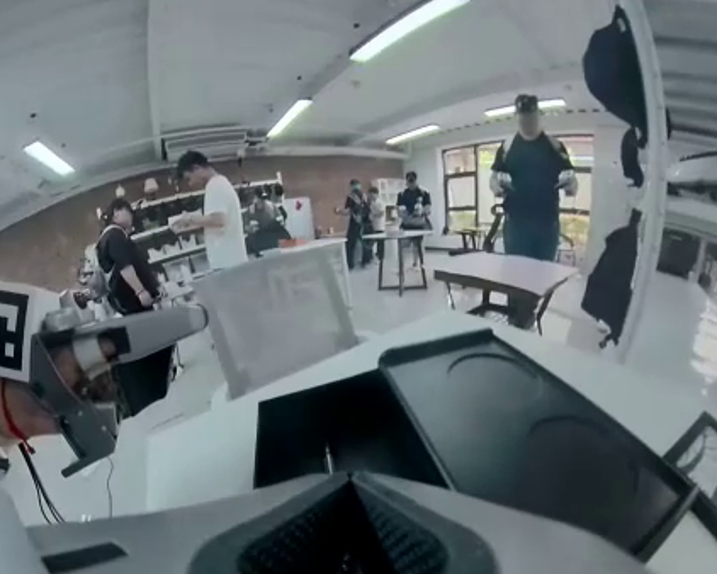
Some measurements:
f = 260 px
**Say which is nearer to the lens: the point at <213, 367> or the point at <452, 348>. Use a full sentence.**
Of the two, the point at <213, 367> and the point at <452, 348>, the one nearest the camera is the point at <452, 348>.

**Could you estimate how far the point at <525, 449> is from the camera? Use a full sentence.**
Looking through the camera, the point at <525, 449> is about 128 mm away.

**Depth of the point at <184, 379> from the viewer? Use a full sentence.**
The depth of the point at <184, 379> is 1866 mm.

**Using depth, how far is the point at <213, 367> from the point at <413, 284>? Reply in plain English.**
Straight-line distance, the point at <213, 367> to the point at <413, 284>: 2709 mm.

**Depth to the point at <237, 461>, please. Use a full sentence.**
As far as I can tell, the point at <237, 461> is 217 mm from the camera.

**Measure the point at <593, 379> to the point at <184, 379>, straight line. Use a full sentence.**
A straight line from the point at <593, 379> to the point at <184, 379> would be 2534 mm long.

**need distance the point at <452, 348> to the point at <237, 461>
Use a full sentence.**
The actual distance between the point at <452, 348> and the point at <237, 461> is close to 266 mm.

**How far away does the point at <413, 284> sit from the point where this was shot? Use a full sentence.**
The image puts the point at <413, 284> at a depth of 3598 mm.

